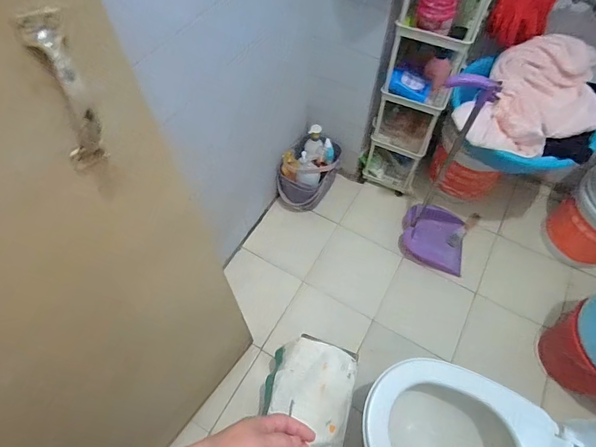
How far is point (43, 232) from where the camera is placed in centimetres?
39.0

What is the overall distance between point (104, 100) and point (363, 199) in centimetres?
135.7

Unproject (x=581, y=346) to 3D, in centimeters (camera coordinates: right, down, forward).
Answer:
(83.5, 36.4, 105.7)

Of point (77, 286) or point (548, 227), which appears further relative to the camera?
point (548, 227)

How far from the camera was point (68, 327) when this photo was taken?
462mm

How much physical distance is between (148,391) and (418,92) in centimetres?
112.3

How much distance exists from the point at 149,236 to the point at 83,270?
11.3cm

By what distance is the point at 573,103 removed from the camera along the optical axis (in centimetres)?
117.6

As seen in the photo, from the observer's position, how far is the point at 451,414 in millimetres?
1026

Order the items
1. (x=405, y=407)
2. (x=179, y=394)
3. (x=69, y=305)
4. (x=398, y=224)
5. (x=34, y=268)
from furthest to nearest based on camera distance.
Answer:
(x=398, y=224)
(x=405, y=407)
(x=179, y=394)
(x=69, y=305)
(x=34, y=268)

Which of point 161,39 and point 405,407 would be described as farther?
point 405,407

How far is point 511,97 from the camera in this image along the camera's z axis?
1177mm

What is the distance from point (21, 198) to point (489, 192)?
1.61 metres

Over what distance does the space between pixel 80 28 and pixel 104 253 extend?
28.7 centimetres

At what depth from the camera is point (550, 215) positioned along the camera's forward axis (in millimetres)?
1513

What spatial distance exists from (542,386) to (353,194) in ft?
3.23

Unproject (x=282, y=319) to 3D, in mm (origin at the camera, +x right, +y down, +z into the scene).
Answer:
(-56, 351, 1319)

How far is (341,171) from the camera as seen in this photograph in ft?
5.38

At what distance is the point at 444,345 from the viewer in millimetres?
1293

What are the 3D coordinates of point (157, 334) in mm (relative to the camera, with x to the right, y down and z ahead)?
(-254, 202, 652)

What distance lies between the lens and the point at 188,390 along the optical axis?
82.3 cm

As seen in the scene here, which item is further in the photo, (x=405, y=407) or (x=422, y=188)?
(x=422, y=188)

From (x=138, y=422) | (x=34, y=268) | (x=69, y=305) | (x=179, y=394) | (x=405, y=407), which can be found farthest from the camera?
(x=405, y=407)
